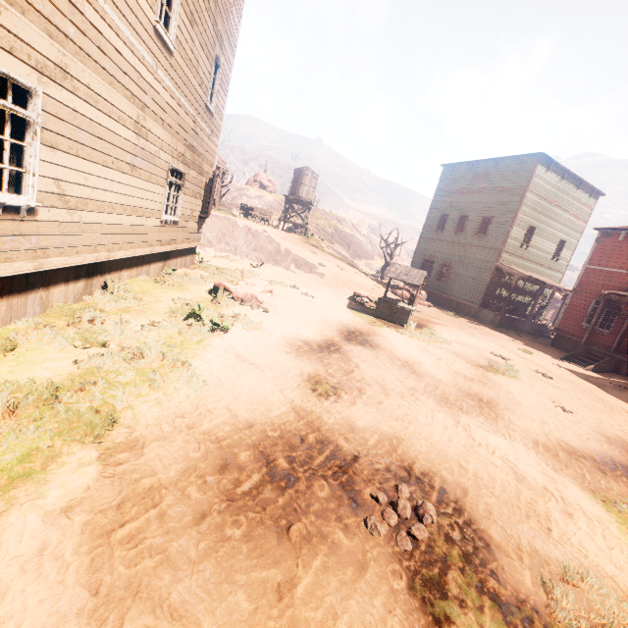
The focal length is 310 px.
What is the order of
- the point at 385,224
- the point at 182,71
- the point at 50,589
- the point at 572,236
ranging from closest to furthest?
the point at 50,589
the point at 182,71
the point at 572,236
the point at 385,224

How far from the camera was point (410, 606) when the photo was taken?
7.92 feet

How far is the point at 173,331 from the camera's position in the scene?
20.0ft

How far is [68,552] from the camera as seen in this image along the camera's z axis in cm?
214

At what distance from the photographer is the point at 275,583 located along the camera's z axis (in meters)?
2.31

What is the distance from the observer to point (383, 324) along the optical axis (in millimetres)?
12328

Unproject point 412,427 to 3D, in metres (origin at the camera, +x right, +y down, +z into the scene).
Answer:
(1.59, 1.83, 5.07)

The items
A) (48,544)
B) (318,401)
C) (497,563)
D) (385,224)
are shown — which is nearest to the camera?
(48,544)

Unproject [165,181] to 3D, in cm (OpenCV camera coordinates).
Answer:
(-410, -367, 866)

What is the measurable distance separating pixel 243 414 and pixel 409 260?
63.1 metres

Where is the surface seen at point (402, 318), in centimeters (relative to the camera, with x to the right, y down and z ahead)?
(365, 18, 1291)

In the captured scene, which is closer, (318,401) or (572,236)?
(318,401)

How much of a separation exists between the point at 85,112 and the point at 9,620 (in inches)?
249

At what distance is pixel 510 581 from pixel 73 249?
7574 millimetres

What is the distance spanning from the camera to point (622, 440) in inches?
272

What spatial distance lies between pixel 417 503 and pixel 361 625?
1478 millimetres

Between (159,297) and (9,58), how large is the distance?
4949mm

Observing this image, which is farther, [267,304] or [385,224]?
[385,224]

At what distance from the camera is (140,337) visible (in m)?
5.58

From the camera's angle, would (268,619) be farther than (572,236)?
No

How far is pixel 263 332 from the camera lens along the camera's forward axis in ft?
25.0

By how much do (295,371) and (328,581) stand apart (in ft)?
12.0

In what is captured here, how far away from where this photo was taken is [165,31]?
6668mm
